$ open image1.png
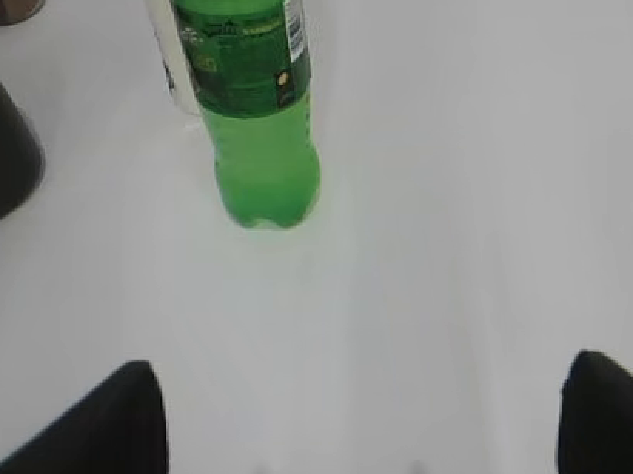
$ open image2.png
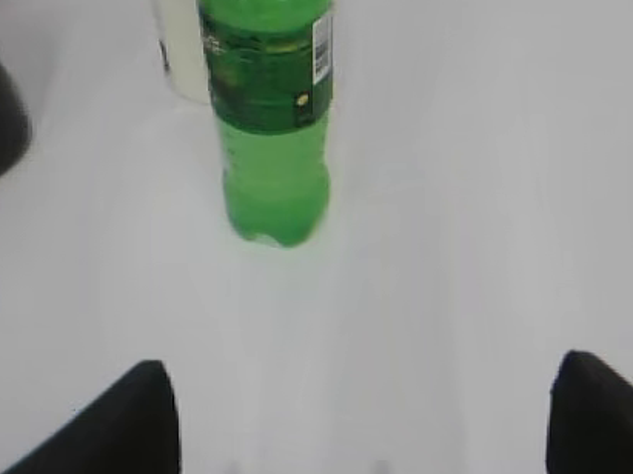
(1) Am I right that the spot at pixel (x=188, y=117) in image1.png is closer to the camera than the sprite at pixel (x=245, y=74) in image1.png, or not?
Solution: no
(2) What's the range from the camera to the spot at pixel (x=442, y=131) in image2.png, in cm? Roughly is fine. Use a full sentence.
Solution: The photo places the spot at pixel (x=442, y=131) in image2.png at a depth of 47 cm.
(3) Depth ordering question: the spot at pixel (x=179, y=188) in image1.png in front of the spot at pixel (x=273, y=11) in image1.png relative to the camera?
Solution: no
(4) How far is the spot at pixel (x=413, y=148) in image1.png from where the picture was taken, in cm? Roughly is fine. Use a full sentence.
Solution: The camera is separated from the spot at pixel (x=413, y=148) in image1.png by 45 cm.
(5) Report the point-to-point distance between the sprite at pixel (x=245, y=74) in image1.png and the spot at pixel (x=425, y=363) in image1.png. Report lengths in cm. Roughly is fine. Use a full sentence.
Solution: A straight line from the sprite at pixel (x=245, y=74) in image1.png to the spot at pixel (x=425, y=363) in image1.png would be 16 cm long.
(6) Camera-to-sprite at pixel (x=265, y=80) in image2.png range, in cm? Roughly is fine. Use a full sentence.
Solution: The sprite at pixel (x=265, y=80) in image2.png lies at roughly 33 cm from the camera.
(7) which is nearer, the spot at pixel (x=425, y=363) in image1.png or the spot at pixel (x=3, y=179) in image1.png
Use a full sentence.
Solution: For the spot at pixel (x=425, y=363) in image1.png versus the spot at pixel (x=3, y=179) in image1.png, closer to the camera is the spot at pixel (x=425, y=363) in image1.png.
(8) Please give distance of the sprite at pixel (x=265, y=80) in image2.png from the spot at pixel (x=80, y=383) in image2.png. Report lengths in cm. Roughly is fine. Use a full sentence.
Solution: The segment joining the sprite at pixel (x=265, y=80) in image2.png and the spot at pixel (x=80, y=383) in image2.png has a length of 17 cm.
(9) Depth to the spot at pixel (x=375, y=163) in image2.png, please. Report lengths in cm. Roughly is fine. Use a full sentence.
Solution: In camera coordinates, the spot at pixel (x=375, y=163) in image2.png has a depth of 46 cm.
